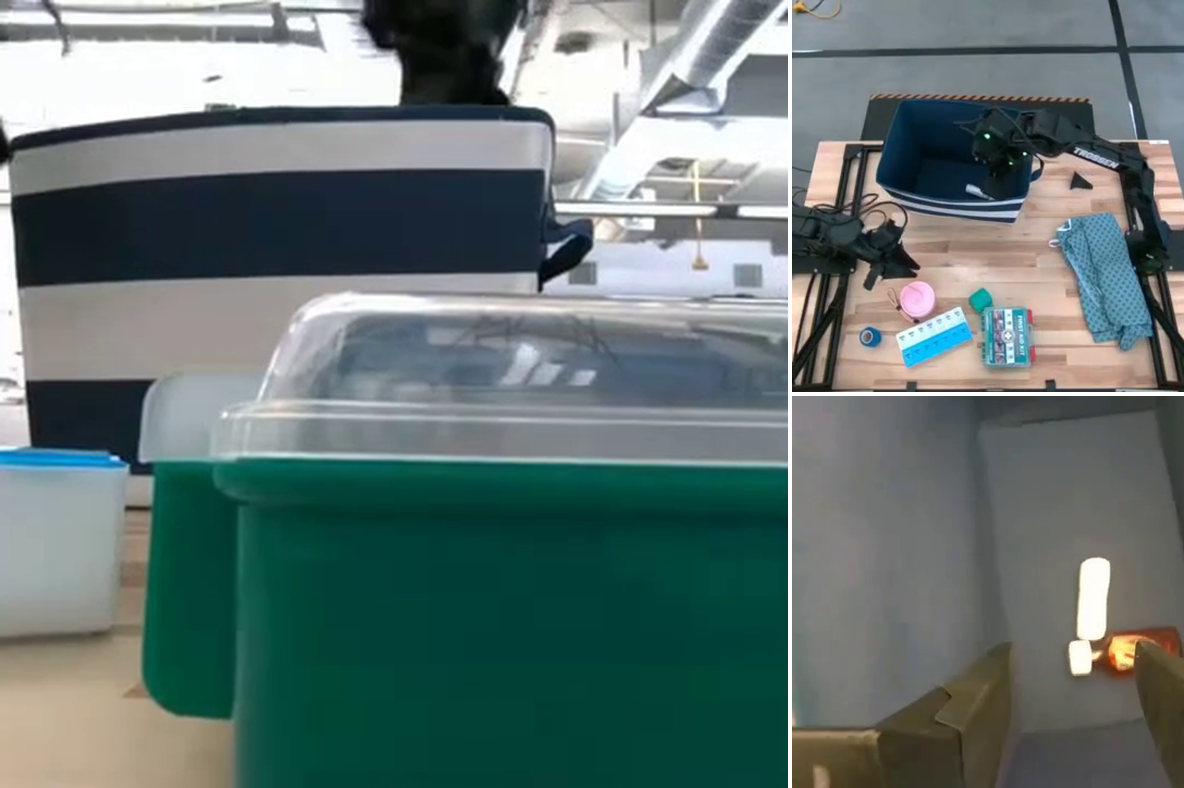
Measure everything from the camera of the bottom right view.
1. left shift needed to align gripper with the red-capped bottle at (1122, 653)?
no
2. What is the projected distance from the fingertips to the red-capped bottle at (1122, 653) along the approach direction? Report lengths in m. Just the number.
0.202
